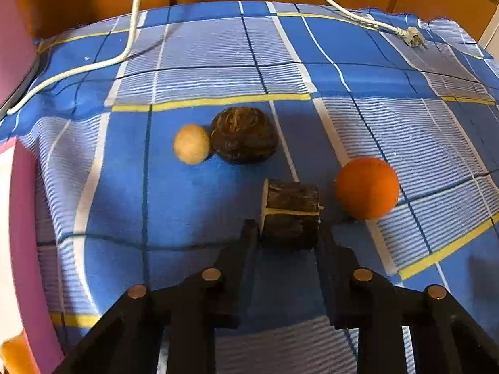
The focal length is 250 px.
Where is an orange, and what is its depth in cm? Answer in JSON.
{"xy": [367, 187], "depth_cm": 13.3}
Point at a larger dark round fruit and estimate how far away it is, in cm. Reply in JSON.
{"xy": [244, 134], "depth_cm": 14.7}
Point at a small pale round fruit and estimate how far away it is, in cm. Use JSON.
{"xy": [192, 144], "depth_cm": 13.9}
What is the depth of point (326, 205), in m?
0.15
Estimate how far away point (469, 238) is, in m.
0.15
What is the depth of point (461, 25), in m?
0.45
